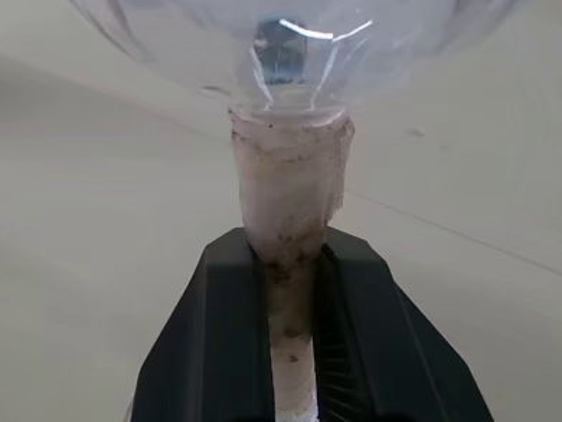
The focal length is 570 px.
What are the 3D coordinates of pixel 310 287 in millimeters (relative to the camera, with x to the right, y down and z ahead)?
(4, 11, 86)

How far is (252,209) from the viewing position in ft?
0.261

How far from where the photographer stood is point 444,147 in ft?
0.785

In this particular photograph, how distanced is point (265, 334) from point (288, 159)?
23 millimetres

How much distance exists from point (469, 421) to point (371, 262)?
0.081 feet

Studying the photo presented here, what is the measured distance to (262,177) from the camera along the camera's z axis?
7.6cm

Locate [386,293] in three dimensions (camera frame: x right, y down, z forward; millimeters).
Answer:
(13, 11, 75)

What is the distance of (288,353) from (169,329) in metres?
0.029

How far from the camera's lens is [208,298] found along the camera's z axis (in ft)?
0.231

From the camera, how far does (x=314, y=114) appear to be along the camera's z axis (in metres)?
0.074

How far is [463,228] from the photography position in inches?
7.68

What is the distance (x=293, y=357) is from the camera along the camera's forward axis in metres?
0.093

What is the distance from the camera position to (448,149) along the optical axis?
0.238 metres

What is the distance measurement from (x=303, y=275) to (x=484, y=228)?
128mm

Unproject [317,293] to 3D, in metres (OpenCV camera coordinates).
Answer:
(0.005, 0.012, 0.085)

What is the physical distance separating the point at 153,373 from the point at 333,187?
0.114 feet

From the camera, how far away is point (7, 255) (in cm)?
16.3
